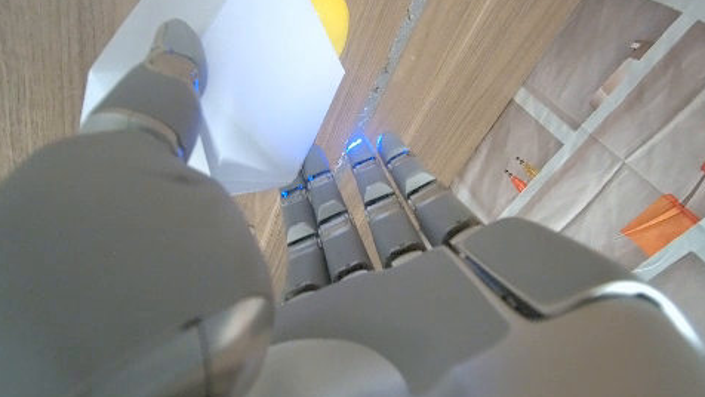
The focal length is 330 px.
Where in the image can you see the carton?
(236, 61)

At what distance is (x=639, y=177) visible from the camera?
40.3cm

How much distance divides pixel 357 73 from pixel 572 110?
0.311 meters

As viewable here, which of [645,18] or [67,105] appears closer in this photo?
[67,105]

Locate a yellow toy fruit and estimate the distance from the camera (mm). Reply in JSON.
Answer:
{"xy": [331, 12], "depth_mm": 275}

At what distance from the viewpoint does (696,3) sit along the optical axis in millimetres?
368

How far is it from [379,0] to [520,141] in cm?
31.6

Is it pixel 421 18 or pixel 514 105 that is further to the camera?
pixel 514 105

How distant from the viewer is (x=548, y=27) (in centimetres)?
47.2

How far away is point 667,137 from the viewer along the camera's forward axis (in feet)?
1.259

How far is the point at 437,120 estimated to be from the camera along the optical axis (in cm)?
49.6

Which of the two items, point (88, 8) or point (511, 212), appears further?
point (511, 212)

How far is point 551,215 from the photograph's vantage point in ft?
1.583

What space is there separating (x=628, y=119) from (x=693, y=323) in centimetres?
21.9

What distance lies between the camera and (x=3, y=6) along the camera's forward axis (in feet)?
0.725

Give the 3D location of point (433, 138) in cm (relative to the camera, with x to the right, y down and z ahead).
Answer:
(12.5, -8.6, 51.7)

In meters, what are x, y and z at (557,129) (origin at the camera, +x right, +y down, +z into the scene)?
(0.293, -0.091, 0.480)

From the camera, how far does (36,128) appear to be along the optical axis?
0.900ft

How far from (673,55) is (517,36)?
0.543 ft
